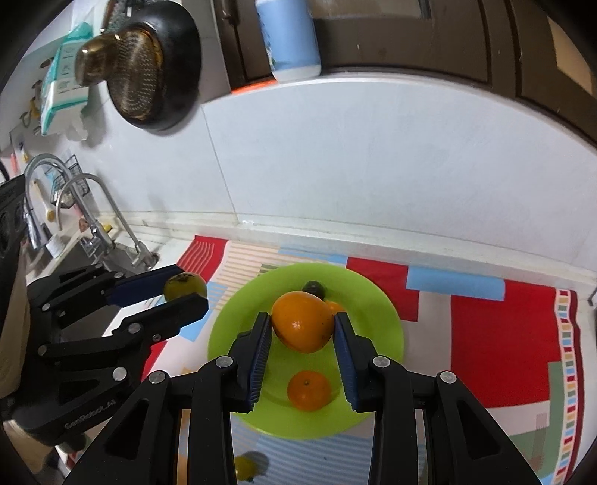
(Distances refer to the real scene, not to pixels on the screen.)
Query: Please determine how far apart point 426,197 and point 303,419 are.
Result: The 3D distance between point 426,197 and point 303,419 comes to 271 mm.
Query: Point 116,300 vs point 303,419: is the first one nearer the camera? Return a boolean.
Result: true
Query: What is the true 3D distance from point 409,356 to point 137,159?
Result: The real-world distance between point 409,356 and point 137,159 is approximately 561 mm.
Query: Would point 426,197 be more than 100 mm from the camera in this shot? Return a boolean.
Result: true
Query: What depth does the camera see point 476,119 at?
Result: Along the camera's viewing axis, point 476,119 is 147 mm out.
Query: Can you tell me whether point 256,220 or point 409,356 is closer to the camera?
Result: Between point 256,220 and point 409,356, the one more in the foreground is point 409,356.
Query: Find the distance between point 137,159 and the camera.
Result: The estimated depth of point 137,159 from the camera is 347 mm.
